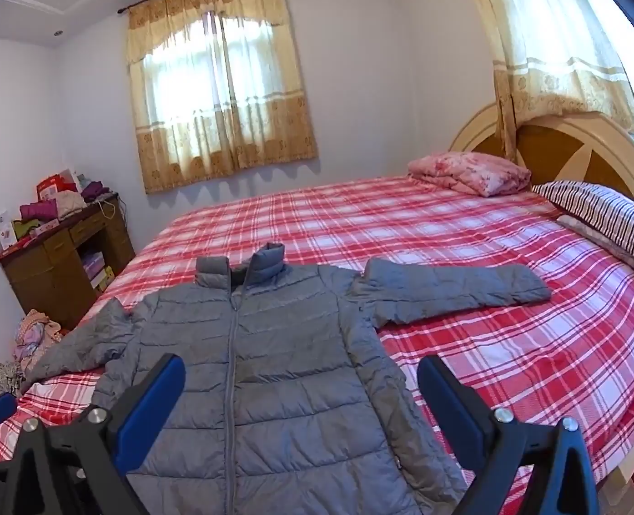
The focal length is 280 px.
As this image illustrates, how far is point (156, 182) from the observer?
1921mm

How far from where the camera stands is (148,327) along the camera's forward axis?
1.414ft

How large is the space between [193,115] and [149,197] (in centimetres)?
77.4

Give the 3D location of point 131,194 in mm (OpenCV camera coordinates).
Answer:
(-1571, -574, 1944)

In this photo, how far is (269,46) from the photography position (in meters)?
1.695

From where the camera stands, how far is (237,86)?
5.858ft

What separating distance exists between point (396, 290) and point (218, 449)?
366 millimetres

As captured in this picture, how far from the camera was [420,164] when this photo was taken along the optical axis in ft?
4.358

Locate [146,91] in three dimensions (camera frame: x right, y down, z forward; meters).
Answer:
(-1.327, -1.375, 1.622)

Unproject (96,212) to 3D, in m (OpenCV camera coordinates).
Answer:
(-1.622, -0.371, 1.559)

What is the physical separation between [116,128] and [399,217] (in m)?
2.318

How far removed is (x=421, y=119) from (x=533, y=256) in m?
1.969

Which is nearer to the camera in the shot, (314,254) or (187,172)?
(314,254)

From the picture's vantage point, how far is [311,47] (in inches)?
70.08

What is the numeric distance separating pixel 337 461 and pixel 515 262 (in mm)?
574

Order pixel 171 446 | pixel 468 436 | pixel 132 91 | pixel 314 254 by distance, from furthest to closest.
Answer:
pixel 132 91 → pixel 314 254 → pixel 171 446 → pixel 468 436

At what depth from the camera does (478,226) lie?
73.8cm

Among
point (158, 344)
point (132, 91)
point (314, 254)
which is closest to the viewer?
point (158, 344)

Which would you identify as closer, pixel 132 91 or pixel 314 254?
pixel 314 254

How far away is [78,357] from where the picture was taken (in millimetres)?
348

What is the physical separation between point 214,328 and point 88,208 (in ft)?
6.079

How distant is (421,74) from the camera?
1.824 metres

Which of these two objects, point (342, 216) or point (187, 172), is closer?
point (342, 216)
